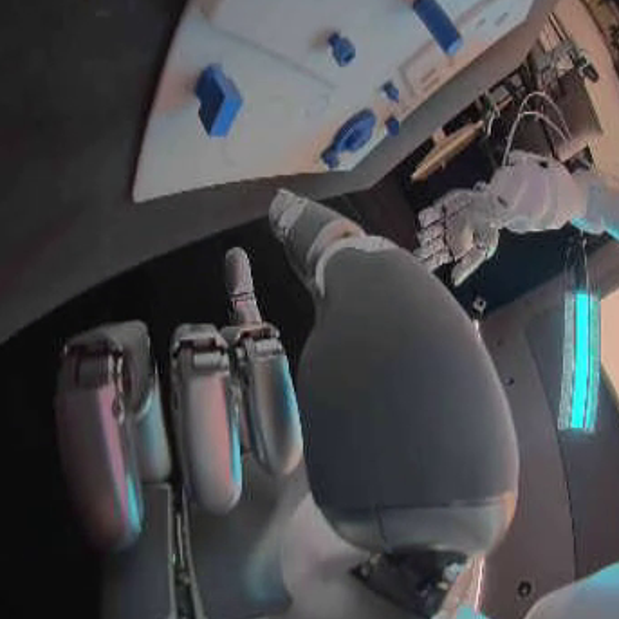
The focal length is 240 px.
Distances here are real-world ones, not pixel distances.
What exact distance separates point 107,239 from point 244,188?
0.15m

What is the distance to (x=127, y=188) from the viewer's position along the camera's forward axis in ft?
0.42

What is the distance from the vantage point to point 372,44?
0.468 ft

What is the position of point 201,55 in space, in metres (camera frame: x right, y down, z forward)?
(-0.053, -0.099, 0.086)

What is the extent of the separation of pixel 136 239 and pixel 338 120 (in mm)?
228

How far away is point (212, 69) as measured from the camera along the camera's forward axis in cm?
9.5

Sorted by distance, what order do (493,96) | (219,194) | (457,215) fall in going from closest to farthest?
(219,194)
(457,215)
(493,96)

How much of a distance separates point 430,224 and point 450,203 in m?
0.05

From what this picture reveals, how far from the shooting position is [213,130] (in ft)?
0.34

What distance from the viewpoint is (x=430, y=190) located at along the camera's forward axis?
2.16 metres

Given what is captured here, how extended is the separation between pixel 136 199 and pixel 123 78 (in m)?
0.08

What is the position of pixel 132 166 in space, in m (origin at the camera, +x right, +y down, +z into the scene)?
(-0.112, -0.072, 0.120)

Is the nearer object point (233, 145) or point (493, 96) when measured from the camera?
point (233, 145)

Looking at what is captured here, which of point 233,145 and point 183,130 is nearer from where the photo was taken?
point 183,130

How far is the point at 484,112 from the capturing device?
1056mm

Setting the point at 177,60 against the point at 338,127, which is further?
the point at 338,127

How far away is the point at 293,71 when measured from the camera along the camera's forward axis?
133 mm

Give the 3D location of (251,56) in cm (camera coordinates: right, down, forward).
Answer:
(-3.2, -11.2, 10.4)

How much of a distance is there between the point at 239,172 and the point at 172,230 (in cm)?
8.4

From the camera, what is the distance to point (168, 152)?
12.8 cm

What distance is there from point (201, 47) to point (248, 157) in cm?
11.5

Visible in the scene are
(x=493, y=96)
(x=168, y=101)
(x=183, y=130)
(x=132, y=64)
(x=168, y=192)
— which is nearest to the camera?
(x=132, y=64)

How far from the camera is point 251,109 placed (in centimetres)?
14.4
